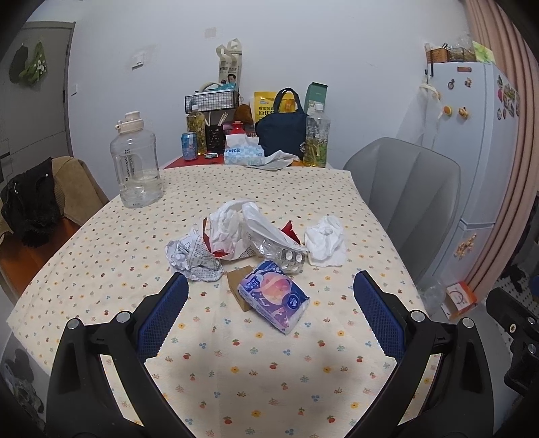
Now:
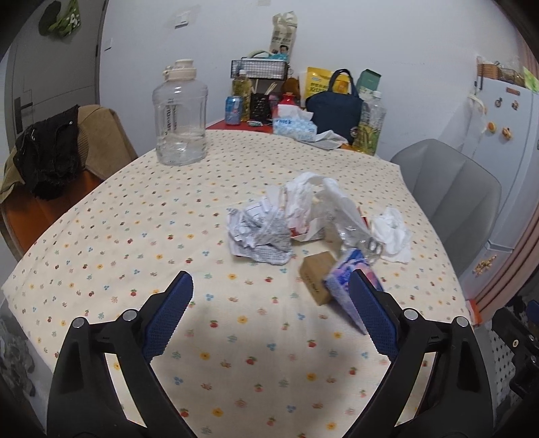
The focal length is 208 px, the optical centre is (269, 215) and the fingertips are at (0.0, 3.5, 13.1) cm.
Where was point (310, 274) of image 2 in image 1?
[233, 286]
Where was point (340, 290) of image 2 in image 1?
[248, 296]
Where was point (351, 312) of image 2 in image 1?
[265, 315]
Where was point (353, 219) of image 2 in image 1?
[266, 236]
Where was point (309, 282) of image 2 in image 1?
[234, 293]
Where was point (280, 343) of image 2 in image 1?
[209, 342]
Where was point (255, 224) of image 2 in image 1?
[187, 251]
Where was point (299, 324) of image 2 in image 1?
[225, 328]
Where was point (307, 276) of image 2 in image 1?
[232, 288]
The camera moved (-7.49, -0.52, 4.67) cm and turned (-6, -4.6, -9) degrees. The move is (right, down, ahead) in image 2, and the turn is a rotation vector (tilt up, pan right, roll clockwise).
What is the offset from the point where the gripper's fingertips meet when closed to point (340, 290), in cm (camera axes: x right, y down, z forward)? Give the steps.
Same point in image 1: (248, 296)
Lens distortion: too large to triangulate
Estimated depth ~ 15.9 cm
Right of the camera ~ 6.0 cm
Down from the camera ~ 6.3 cm
From the fingertips = (right, down, depth) - fingertips = (6.0, 6.3, 15.9) - (0.0, 3.5, 13.1) = (6.0, 2.8, 2.8) cm
Between the fingers? no
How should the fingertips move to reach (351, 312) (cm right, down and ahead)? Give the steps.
Same point in image 1: (265, 315)
Lens distortion: too large to triangulate
Estimated depth ~ 15.6 cm
Right of the camera ~ 7.2 cm
Down from the camera ~ 8.4 cm
From the fingertips = (right, down, depth) - fingertips = (7.2, 8.4, 15.6) - (0.0, 3.5, 13.1) = (7.2, 4.9, 2.5) cm
Between the fingers? no
